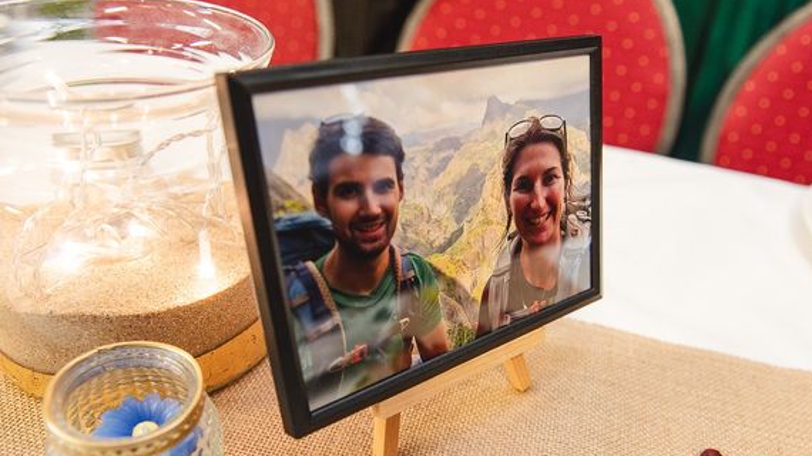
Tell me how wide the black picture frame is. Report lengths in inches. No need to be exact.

7 inches

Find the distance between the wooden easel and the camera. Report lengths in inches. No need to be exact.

22 inches

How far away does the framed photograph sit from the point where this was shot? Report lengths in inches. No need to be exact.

20 inches

